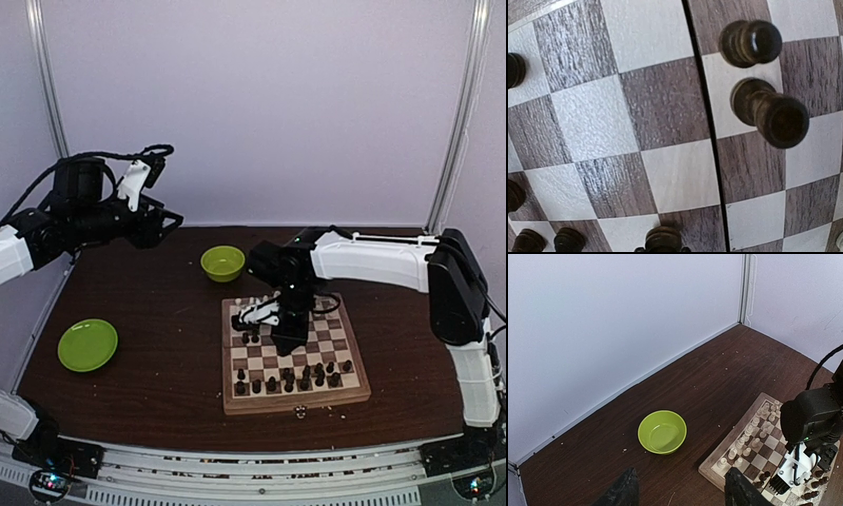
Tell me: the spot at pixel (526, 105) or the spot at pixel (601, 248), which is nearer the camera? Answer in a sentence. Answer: The spot at pixel (526, 105) is closer to the camera.
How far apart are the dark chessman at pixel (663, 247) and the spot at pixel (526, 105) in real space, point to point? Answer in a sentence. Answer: I get 8.2 cm.
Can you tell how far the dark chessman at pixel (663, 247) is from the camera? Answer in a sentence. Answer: Its depth is about 8.8 cm.
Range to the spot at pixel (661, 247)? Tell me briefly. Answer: About 8.8 cm from the camera.
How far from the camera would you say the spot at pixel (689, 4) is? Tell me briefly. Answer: 7.4 cm or so.
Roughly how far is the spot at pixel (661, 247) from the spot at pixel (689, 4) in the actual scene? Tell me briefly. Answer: approx 9.2 cm
